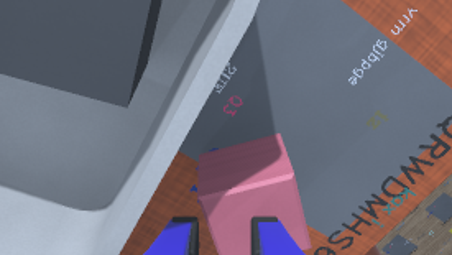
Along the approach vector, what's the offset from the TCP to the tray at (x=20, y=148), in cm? 2.3 cm along the approach axis.
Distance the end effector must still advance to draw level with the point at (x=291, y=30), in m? Around 0.029 m forward.
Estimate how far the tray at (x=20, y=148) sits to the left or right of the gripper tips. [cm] 6.7 cm left, more or less.
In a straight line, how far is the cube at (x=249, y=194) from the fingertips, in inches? It measures 0.6 in.
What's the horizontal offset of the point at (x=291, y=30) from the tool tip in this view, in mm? Estimate: 20 mm right.
